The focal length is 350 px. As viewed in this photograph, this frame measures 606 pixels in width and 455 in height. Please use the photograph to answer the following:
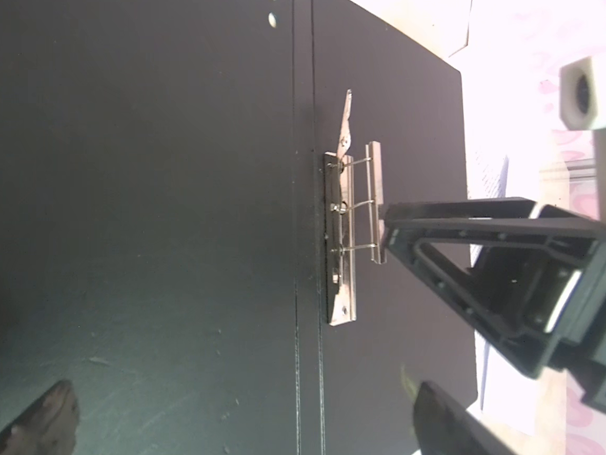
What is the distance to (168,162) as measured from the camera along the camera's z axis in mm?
140

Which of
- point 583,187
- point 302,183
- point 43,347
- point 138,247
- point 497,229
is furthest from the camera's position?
point 583,187

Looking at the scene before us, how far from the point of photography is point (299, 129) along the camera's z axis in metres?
0.203

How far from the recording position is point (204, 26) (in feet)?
0.502

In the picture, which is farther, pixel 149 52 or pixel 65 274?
pixel 149 52

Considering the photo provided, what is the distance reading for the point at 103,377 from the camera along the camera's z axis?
12.2cm

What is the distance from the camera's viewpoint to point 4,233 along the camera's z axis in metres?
0.097

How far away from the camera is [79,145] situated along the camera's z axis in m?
0.113

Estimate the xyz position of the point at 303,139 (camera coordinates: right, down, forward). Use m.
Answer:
(-0.002, -0.048, 0.205)

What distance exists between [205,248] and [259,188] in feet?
0.139

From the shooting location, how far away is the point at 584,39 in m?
0.584

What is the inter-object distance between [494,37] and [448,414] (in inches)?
20.74

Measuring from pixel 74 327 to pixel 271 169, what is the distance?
11.2 centimetres

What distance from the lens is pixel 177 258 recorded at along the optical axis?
0.144 meters

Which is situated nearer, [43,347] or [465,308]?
[43,347]

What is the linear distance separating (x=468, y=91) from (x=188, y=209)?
377 millimetres

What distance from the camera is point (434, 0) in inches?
13.97

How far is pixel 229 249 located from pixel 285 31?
120 millimetres

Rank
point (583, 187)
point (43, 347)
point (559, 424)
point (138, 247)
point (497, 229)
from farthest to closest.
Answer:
point (583, 187) > point (559, 424) > point (497, 229) > point (138, 247) > point (43, 347)

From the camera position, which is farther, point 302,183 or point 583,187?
point 583,187

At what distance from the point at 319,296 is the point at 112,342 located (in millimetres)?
120

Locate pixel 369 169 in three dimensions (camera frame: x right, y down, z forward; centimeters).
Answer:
(4.1, -3.6, 23.8)

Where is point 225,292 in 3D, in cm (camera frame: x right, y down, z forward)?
(-3.7, 2.8, 16.2)
